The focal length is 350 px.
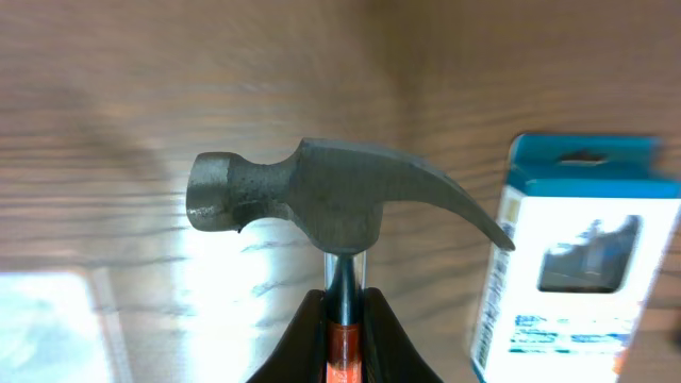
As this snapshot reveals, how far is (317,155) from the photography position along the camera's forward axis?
7.4 centimetres

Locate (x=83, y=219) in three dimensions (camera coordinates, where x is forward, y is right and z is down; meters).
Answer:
(0.181, -0.134, 0.016)

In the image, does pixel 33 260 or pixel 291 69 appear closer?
pixel 291 69

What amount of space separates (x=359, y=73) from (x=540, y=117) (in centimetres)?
9.4

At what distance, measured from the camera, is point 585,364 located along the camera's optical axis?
194mm

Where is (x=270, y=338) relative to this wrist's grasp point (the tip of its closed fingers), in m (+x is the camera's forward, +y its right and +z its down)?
(0.114, -0.040, 0.056)

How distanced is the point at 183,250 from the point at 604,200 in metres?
0.22

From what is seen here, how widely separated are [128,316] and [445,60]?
0.22 meters

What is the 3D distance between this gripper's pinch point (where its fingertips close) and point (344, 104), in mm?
105

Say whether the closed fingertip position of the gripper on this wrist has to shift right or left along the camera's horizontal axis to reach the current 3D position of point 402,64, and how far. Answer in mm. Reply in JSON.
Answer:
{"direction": "right", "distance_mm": 31}

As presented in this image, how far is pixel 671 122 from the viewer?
0.579ft

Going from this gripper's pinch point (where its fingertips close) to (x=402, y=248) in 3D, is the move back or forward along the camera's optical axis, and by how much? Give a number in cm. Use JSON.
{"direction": "forward", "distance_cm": 9.8}

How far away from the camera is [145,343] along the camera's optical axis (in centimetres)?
20.7

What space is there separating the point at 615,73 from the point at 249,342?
24.5 centimetres

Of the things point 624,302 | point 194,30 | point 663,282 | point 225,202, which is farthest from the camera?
point 663,282

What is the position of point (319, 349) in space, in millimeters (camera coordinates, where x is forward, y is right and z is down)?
(72, -4, 34)

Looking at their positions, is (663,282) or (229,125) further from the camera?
(663,282)

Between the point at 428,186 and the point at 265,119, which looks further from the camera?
the point at 265,119

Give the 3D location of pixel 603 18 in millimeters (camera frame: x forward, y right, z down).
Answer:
(159, 124, -80)

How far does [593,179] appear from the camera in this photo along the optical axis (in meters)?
0.16

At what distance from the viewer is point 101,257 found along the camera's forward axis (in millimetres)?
188

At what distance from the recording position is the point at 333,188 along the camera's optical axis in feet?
0.24

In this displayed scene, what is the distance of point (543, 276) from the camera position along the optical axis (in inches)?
6.98

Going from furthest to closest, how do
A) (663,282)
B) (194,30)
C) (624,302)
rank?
1. (663,282)
2. (624,302)
3. (194,30)

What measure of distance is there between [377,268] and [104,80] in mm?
166

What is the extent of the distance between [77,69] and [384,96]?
14.3cm

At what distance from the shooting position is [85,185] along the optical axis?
0.17 metres
